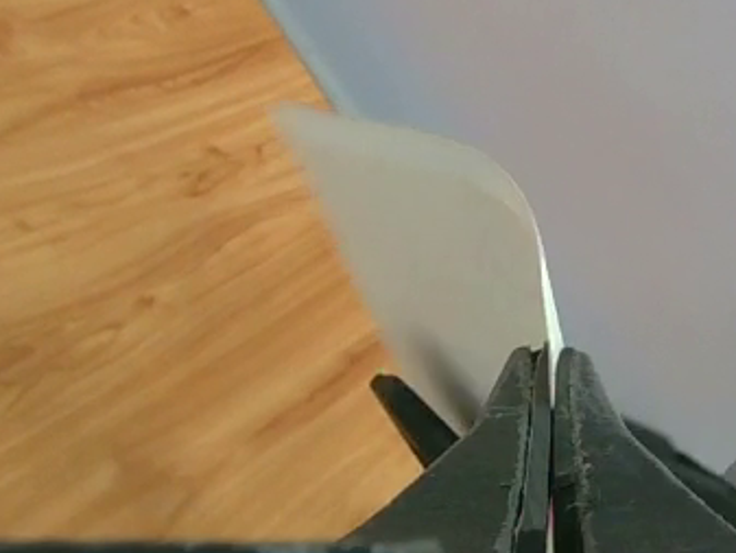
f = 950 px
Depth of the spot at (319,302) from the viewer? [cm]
Depth: 72.4 cm.
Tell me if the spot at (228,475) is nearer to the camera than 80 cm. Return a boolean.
True
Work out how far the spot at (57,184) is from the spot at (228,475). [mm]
Around 210 mm.
